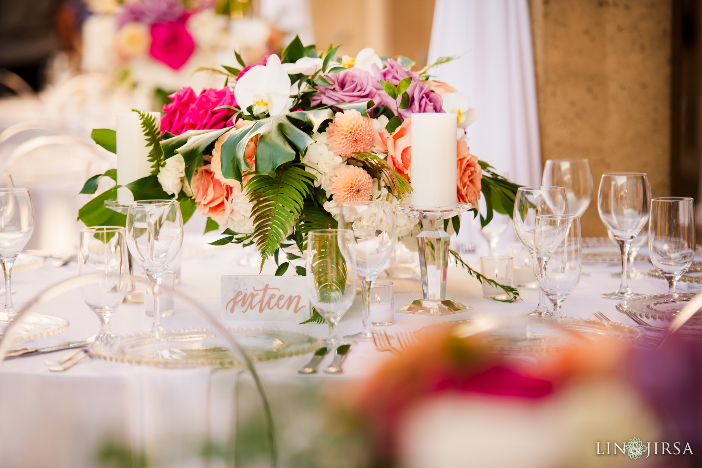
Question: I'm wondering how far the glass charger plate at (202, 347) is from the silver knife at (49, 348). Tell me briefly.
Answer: The distance is about 0.22 meters.

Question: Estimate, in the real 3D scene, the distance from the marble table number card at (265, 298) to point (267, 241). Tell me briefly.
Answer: My estimate is 0.09 meters.

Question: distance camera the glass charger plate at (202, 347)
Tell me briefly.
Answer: It's 1.49 meters away.

